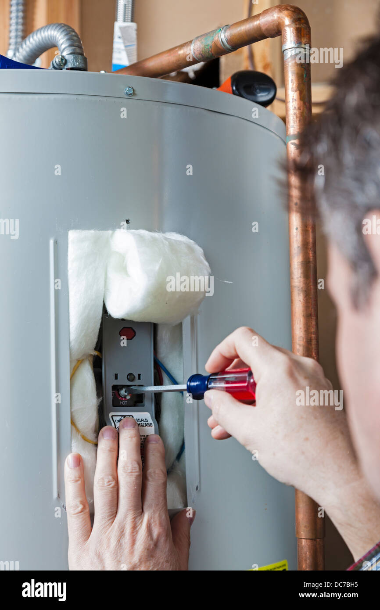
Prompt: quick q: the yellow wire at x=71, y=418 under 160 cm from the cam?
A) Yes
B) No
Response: A)

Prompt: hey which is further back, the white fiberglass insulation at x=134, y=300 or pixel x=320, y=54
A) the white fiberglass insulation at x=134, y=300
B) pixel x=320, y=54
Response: B)

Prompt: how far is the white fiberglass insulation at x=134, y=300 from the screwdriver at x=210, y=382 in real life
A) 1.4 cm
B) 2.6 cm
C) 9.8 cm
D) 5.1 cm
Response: C)

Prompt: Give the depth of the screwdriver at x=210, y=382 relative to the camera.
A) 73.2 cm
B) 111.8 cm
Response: A)

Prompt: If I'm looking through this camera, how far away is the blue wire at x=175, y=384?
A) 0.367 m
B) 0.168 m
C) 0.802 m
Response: C)

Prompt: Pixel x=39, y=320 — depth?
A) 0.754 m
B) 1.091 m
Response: A)

